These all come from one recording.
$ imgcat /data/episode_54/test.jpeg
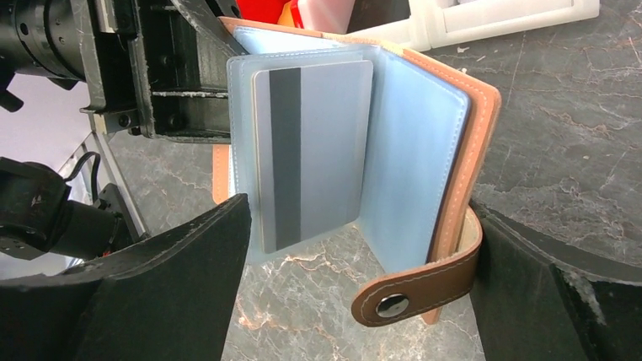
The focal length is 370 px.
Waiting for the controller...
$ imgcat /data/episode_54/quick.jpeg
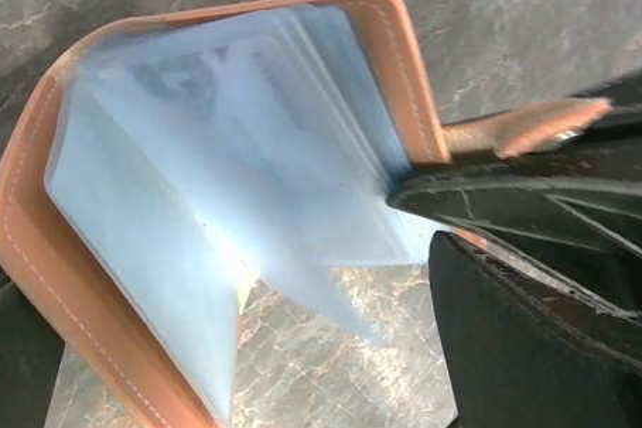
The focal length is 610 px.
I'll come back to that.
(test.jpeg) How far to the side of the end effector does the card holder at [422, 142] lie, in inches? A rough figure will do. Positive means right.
+1
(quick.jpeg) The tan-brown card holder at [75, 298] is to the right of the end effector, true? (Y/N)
N
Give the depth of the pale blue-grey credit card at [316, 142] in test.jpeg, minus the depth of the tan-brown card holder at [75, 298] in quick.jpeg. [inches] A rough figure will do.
1
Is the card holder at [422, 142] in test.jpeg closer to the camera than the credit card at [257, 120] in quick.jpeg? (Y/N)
Y
